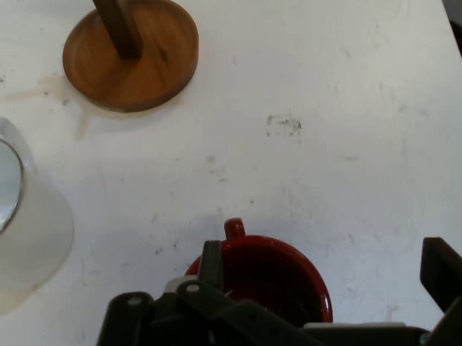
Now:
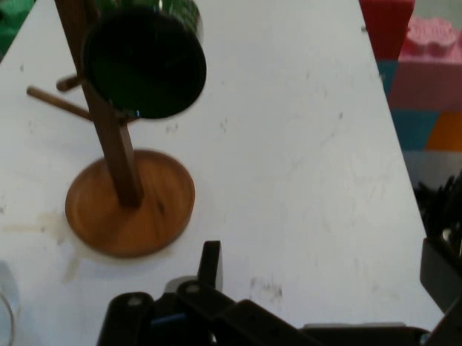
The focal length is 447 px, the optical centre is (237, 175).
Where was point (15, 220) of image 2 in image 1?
[16, 87]
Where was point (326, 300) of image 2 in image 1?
[348, 128]
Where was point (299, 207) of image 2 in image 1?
[314, 38]
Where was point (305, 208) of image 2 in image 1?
[320, 38]
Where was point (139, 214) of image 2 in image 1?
[141, 65]
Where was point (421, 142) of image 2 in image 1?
out of view
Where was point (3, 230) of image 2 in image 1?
[6, 98]
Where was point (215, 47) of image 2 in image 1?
out of view
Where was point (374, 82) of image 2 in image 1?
out of view
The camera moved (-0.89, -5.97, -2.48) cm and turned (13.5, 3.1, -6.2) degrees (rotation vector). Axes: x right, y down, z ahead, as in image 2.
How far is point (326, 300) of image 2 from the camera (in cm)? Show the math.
In image 1: (348, 128)
Lens distortion: small
Corrected for the turn = (348, 128) rotated by (-13.5, -3.1, 6.2) degrees = (322, 245)
Shift in y = 245 - 300 = -55 px
Pixels from centre = 245 - 175 = 70 px
Depth = (focal length * move down - pixels from centre * move ahead) / shift = (447 * (-5.97) - 70 * (-2.48)) / (-55) = (-2668.59 - (-173.6)) / (-55) = -2494.99 / (-55) = 45.4 cm
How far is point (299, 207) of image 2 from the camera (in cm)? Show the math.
In image 1: (314, 38)
Lens distortion: small
Corrected for the turn = (314, 38) rotated by (-13.5, -3.1, 6.2) degrees = (295, 155)
Shift in y = 155 - 207 = -52 px
Pixels from centre = 155 - 175 = -20 px
Depth = (focal length * move down - pixels from centre * move ahead) / shift = (447 * (-5.97) - (-20) * (-2.48)) / (-52) = (-2668.59 - 49.6) / (-52) = -2718.19 / (-52) = 52.3 cm
